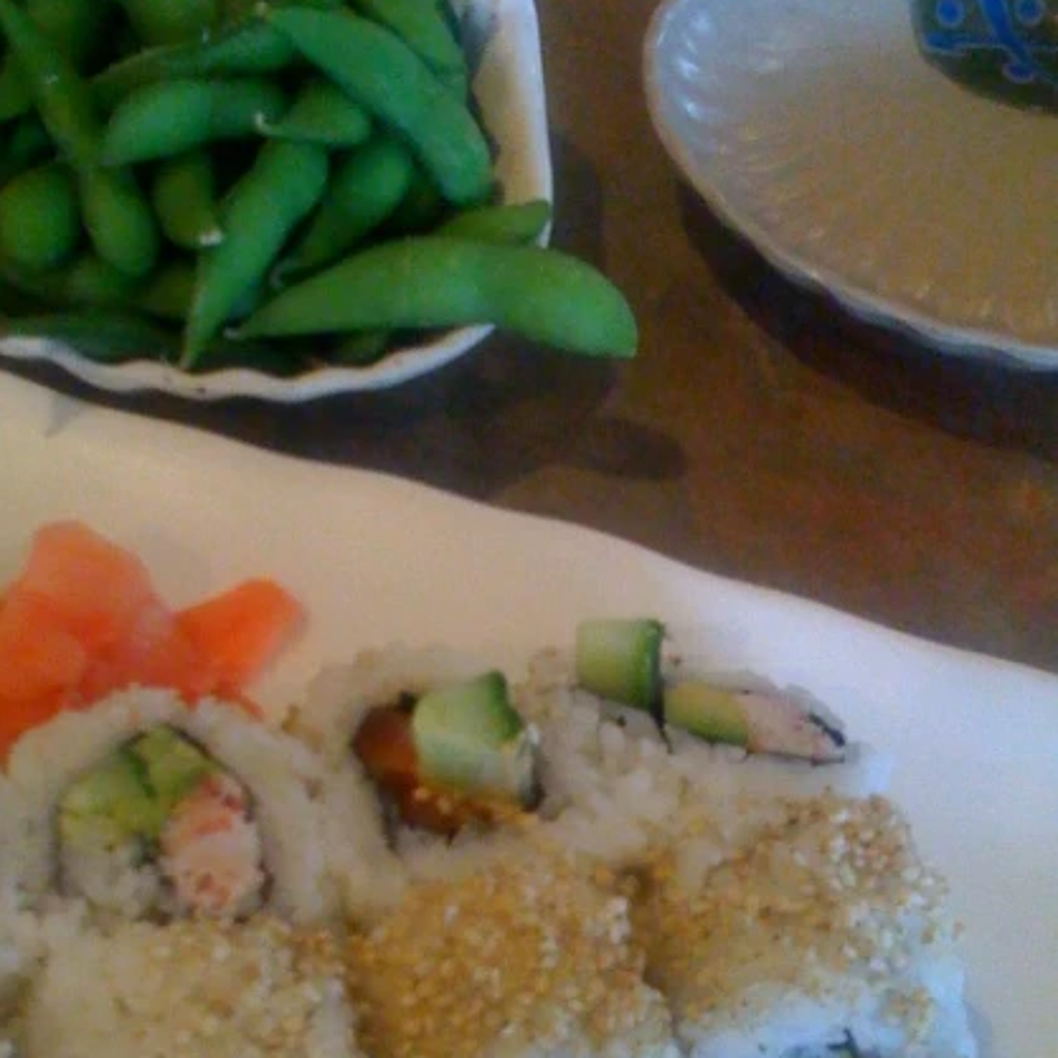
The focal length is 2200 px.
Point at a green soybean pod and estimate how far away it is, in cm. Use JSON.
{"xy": [457, 295], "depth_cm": 30.7}
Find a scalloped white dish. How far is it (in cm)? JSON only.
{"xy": [503, 120], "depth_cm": 33.8}
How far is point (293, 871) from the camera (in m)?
0.269
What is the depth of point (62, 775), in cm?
27.4
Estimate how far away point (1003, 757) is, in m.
0.294
